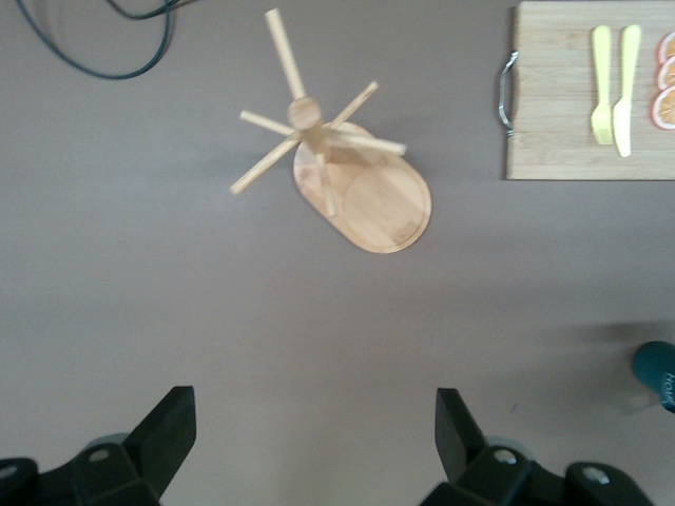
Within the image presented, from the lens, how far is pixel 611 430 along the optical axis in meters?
0.657

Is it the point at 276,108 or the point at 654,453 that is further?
the point at 654,453

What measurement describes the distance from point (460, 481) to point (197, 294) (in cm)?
59.3

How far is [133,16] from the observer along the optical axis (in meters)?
0.575

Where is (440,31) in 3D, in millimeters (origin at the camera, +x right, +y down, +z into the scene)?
(141, -322, 576)

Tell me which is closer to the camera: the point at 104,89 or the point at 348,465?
the point at 104,89

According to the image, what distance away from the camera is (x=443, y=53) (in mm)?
581

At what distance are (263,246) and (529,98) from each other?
43.9 centimetres

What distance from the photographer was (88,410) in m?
0.657

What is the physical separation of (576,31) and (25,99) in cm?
78.9

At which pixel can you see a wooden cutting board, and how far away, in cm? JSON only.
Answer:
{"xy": [559, 117], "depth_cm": 57.4}

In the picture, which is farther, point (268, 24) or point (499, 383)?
point (499, 383)

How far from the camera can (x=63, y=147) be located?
0.600 metres

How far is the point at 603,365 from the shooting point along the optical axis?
0.642 meters

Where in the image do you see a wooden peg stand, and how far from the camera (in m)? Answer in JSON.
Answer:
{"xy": [353, 174], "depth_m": 0.594}

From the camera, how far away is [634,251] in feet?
2.026

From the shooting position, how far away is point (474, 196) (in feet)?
1.993

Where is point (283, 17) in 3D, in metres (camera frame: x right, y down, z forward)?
(-0.082, -0.342, 0.577)

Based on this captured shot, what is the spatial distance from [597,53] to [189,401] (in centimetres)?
66.7
